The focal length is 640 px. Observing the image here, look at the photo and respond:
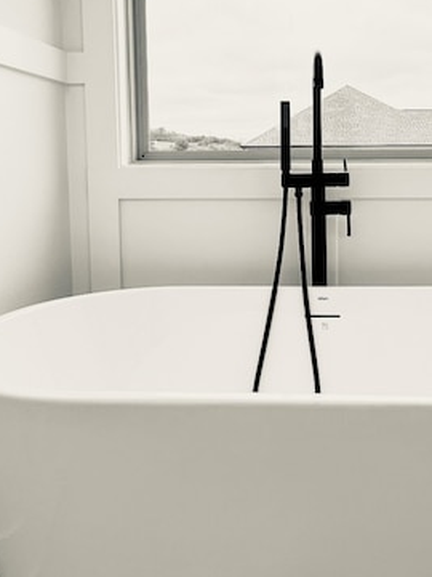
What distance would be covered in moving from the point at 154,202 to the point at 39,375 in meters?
0.57

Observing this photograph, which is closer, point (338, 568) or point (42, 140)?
point (338, 568)

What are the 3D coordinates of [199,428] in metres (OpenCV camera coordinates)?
(-0.02, 0.18, 0.89)

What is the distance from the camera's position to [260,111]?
185 cm

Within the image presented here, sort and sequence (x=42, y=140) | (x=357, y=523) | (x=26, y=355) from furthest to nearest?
(x=42, y=140) → (x=26, y=355) → (x=357, y=523)

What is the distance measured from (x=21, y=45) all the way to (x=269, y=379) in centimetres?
96

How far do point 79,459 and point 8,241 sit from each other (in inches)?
28.5

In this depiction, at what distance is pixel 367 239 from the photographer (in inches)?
66.5

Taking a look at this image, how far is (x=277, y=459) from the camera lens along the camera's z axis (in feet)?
2.91

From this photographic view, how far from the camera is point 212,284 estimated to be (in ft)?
5.88

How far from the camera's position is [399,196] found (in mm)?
1638

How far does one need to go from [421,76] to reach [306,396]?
126 cm

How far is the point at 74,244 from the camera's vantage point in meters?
1.83

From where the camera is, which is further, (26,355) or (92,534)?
(26,355)

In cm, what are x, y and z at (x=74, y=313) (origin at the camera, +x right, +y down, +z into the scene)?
(-30, 4, 151)

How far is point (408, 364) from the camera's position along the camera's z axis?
1542 mm

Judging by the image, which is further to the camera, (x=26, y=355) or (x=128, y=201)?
(x=128, y=201)

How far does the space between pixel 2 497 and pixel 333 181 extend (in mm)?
964

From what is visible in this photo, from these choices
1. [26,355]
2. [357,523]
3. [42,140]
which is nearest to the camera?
[357,523]

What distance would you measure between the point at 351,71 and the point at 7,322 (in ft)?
3.72

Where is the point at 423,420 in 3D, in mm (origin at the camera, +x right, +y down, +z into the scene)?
(269, 166, 830)

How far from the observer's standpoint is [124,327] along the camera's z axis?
158 centimetres

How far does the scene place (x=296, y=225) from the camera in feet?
5.54
